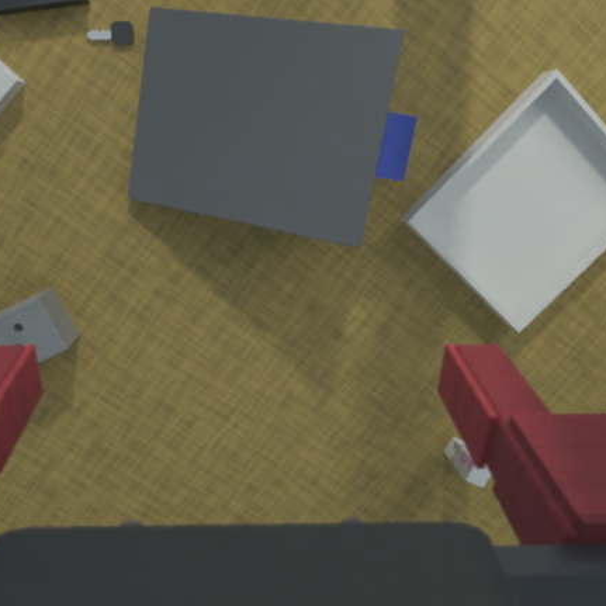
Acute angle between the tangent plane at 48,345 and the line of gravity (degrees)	90
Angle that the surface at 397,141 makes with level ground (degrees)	0
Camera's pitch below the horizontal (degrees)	73
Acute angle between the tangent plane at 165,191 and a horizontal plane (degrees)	24
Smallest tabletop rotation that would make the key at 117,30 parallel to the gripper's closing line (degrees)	4
